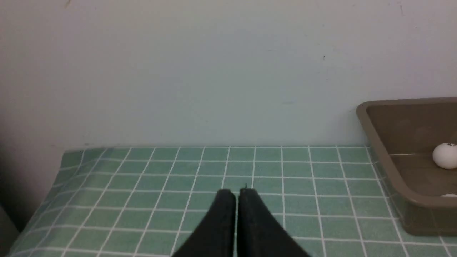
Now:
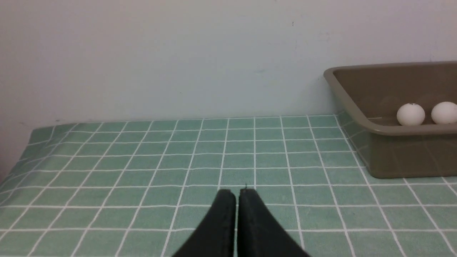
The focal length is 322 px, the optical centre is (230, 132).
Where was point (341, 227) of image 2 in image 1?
out of view
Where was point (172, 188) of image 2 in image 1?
hidden
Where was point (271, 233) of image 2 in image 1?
on the gripper
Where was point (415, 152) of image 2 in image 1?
[455, 211]
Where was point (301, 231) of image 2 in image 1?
out of view
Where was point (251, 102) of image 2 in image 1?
[279, 134]
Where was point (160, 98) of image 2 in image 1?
[188, 127]
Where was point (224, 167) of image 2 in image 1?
hidden
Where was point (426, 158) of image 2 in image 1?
out of view
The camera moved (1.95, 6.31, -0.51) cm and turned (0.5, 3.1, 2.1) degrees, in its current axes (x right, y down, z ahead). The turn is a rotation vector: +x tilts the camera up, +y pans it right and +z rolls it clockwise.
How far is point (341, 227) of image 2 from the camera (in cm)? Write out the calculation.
In image 1: out of view, so can't triangulate
Depth by eye ≈ 36.4 cm
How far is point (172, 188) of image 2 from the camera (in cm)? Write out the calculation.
In image 1: hidden, so can't triangulate
Depth by eye ≈ 43.6 cm
